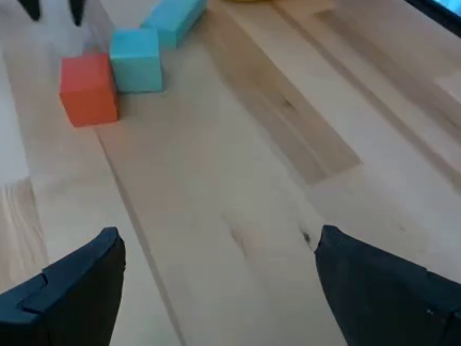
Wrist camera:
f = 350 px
Question: With 0.05 m more along my pointing direction, would I still be short of the teal cube @ (133, 52)?
[1] No [2] Yes
Answer: 2

Question: Gripper-to-teal block @ (178, 10) alignment offset, please.
[1] 0.018 m left, then 0.091 m down [2] 0.018 m left, then 0.091 m up
Answer: 2

Question: What's the vertical misalignment between the gripper heading and the teal cube @ (133, 52), seen in the wrist cam?
[1] 0.060 m up [2] 0.060 m down
Answer: 1

Question: how far forward along the gripper's pointing direction is the teal block @ (178, 10) relative to the finger tips
[1] 0.192 m [2] 0.297 m [3] 0.460 m
Answer: 1

Question: Sideways adjustment for the teal cube @ (133, 52)?
[1] 0.043 m left [2] 0.043 m right
Answer: 1

